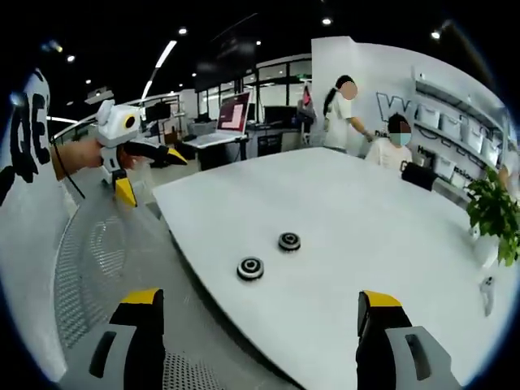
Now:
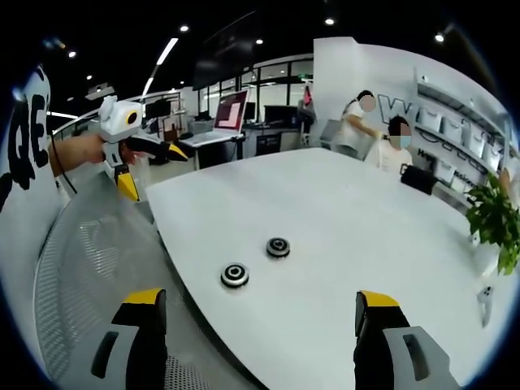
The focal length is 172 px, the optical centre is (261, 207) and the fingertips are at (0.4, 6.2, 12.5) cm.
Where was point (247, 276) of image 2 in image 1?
[262, 269]
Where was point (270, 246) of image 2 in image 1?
[282, 240]
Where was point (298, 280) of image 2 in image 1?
[310, 273]
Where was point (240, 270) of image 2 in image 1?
[255, 263]
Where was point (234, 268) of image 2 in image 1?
[250, 261]
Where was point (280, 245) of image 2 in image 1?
[292, 239]
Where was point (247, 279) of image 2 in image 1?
[262, 272]
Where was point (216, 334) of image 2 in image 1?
[235, 328]
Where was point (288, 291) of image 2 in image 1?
[301, 283]
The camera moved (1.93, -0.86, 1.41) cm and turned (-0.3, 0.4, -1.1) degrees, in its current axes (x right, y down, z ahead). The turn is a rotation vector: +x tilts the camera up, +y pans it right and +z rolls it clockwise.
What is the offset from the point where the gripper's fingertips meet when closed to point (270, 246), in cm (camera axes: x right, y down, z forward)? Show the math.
In image 1: (282, 240)
Lens distortion: small
Without the rotation = (282, 240) rotated by (0.3, -0.4, 1.1) degrees = (280, 239)
Disparity in x = 280 - 270 = 10 px
Pixels from centre = 280 - 261 = 19 px
Depth = (focal length * move right - pixels from centre * move ahead) / disparity = (172 * 1.93 - 19 * 1.41) / 10 = (331.96 - 26.79) / 10 = 305.17 / 10 = 30.5 cm
Right of the camera = (x - centre x) * depth / focal length = (270 - 261) * 30.5 / 172 = 1.6 cm
Down from the camera = (y - centre y) * depth / focal length = (246 - 207) * 30.5 / 172 = 6.9 cm
From the fingertips = (right, down, depth) - fingertips = (1.6, 6.9, 30.5) - (0.4, 6.2, 12.5) = (1.2, 0.7, 18.0) cm
If I closed now, would that point be between the fingertips? no
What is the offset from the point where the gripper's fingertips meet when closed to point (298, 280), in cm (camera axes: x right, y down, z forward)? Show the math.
In image 1: (310, 273)
Lens distortion: small
Without the rotation = (310, 273) rotated by (0.3, -0.4, 1.1) degrees = (307, 273)
Disparity in x = 307 - 298 = 9 px, too small to triangulate
Depth by eye: about 25.9 cm
Right of the camera: about 6.1 cm
Down from the camera: about 11.9 cm
From the fingertips = (right, down, depth) - fingertips = (6.1, 11.9, 25.9) - (0.4, 6.2, 12.5) = (5.7, 5.7, 13.4) cm
If I closed now, would that point be between the fingertips? no
